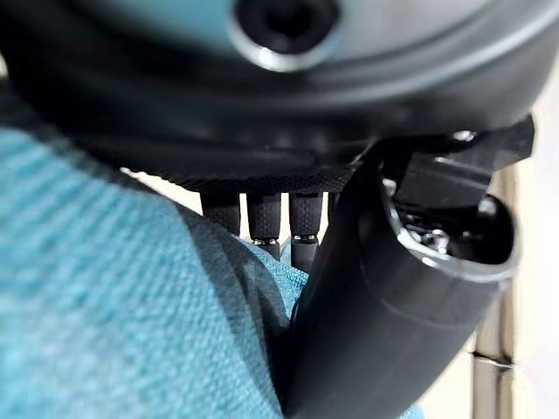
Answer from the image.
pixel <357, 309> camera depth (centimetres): 6.7
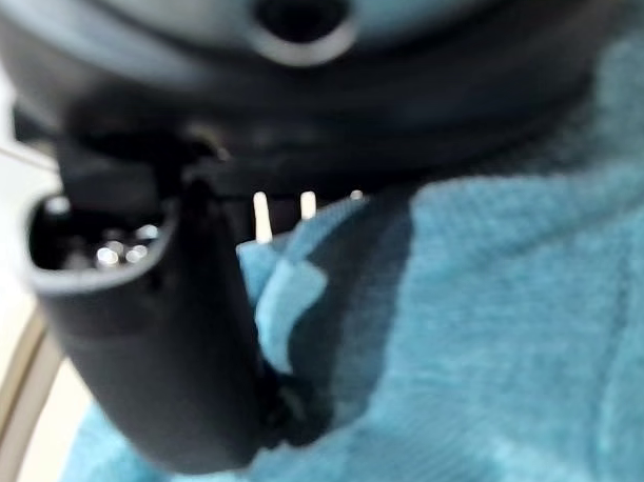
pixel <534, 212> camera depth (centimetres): 5.9
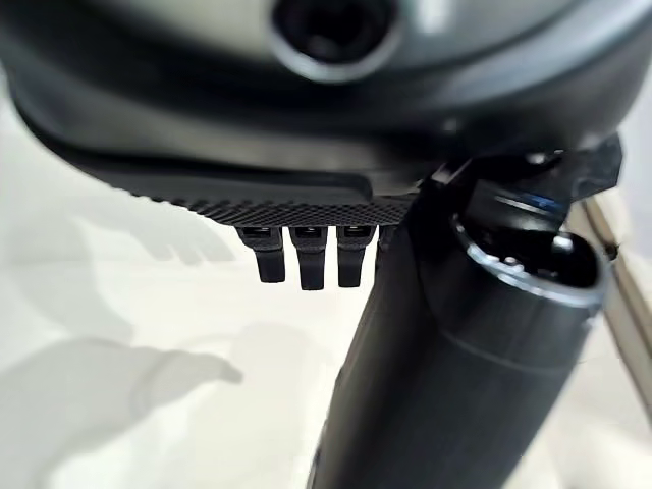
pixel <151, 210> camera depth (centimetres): 26.5
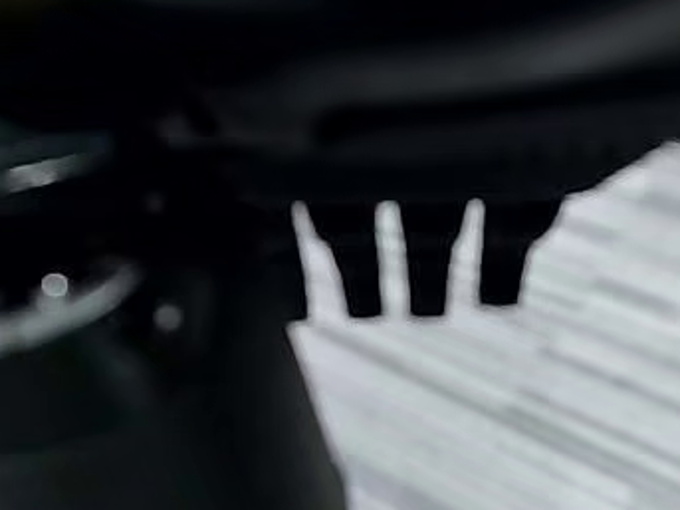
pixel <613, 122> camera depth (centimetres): 5.9
